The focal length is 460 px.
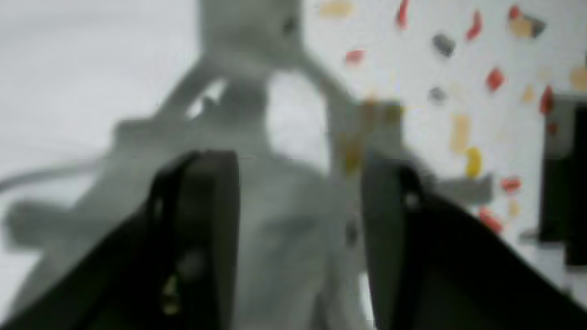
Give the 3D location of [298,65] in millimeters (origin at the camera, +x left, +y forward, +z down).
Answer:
(-2, 179, -38)

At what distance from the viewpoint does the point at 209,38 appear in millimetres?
174

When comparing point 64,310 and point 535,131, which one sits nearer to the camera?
point 64,310

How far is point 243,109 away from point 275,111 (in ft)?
0.040

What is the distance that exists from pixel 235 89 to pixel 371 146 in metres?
0.057

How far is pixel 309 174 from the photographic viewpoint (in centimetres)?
17.8

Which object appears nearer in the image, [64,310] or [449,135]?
[64,310]

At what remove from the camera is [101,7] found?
16.7 centimetres

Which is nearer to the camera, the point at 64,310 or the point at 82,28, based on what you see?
the point at 64,310

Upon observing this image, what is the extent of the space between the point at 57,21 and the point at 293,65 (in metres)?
0.085

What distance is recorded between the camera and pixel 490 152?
0.193m

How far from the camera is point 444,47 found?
18.9 cm

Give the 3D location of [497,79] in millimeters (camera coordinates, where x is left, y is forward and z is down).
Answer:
(-85, 193, -36)

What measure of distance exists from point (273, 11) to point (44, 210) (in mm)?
111

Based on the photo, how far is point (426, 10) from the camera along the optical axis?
18.8cm

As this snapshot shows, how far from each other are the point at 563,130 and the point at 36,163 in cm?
21.1

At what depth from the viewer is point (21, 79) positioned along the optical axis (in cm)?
16.2

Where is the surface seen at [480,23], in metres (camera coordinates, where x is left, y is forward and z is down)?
(-0.077, 0.192, -0.058)

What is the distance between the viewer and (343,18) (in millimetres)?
182

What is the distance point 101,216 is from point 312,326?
90 mm

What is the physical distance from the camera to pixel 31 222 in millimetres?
162
